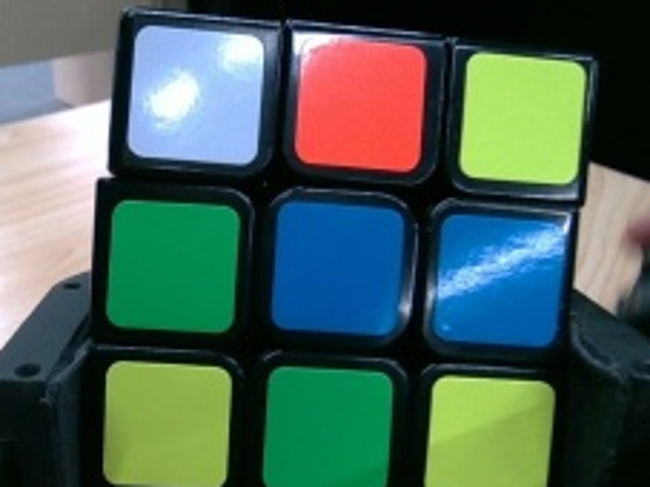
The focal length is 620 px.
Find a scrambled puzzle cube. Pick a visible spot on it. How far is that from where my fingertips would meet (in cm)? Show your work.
Where the fingertips would meet: at (295, 311), depth ~ 11.2 cm
Scrambled puzzle cube: at (339, 199), depth ~ 8.2 cm
Ahead = object depth - fingertip depth = 8.2 - 11.2 = -3.0 cm
Right of the fingertips ~ 0.3 cm
Down from the fingertips ~ -1.5 cm
Straight-line distance = sqrt(ahead**2 + right**2 + down**2) = sqrt((-3.0)**2 + 0.3**2 + (-1.5)**2) = 3.4 cm
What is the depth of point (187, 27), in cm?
8.2
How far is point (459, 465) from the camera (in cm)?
8.2
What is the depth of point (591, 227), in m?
0.416
